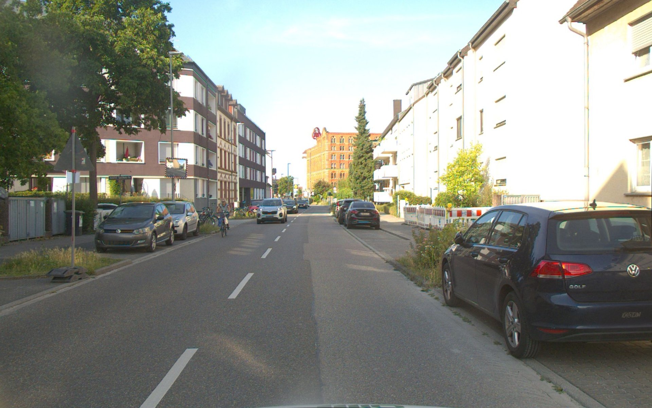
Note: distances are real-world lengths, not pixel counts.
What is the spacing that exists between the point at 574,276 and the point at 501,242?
5.40 feet

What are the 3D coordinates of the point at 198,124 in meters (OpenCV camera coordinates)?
(-12.41, -6.79, 51.29)

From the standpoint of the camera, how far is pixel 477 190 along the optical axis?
102 feet

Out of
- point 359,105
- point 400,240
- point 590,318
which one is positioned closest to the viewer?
point 590,318

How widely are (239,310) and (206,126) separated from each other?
49359 mm

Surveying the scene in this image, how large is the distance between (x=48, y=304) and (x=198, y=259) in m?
6.23

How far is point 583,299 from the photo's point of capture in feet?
15.7

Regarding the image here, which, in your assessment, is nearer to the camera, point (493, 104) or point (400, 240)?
point (400, 240)

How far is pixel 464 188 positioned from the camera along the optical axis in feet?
90.6

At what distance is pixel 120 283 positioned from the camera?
1047 cm

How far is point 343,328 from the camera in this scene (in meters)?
6.66

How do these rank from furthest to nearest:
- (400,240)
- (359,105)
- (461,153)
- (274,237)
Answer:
1. (359,105)
2. (461,153)
3. (274,237)
4. (400,240)

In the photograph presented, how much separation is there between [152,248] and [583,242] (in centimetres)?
1372

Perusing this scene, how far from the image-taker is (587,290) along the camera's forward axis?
15.8 ft

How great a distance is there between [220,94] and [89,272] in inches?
2102

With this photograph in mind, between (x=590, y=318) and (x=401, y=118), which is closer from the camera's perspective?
(x=590, y=318)

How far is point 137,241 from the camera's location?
16.0 m

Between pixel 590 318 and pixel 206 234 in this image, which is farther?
pixel 206 234

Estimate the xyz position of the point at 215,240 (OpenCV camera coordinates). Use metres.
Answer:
(-4.51, 1.50, 21.39)

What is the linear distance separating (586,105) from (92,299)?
13506 mm

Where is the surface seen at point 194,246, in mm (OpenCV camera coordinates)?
(-4670, 1489, 18763)

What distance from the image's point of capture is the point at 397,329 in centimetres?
650

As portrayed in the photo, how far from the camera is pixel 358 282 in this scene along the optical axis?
10.3 meters
